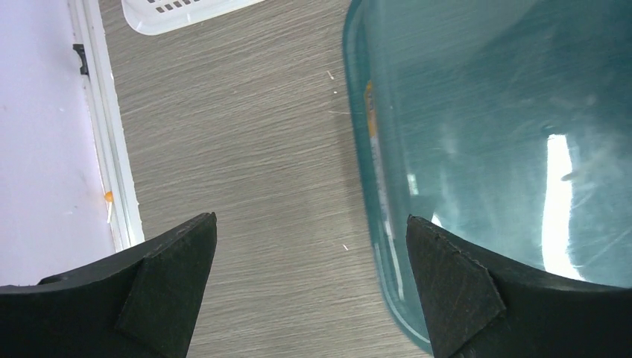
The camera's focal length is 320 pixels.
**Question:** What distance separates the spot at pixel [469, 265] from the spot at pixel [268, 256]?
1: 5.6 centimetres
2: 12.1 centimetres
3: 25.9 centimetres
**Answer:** 3

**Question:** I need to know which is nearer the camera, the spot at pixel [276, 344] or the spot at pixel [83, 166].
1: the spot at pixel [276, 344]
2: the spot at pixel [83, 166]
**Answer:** 1

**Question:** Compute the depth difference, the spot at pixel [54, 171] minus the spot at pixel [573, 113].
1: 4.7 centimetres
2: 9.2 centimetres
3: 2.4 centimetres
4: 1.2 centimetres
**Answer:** 2

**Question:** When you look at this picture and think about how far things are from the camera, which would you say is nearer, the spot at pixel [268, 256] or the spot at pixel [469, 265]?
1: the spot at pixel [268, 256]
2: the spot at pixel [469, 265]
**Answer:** 2

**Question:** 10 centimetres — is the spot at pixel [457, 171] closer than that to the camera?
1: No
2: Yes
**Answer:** 1

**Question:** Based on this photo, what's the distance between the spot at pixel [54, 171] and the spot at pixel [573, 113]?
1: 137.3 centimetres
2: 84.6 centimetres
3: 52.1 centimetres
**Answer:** 3

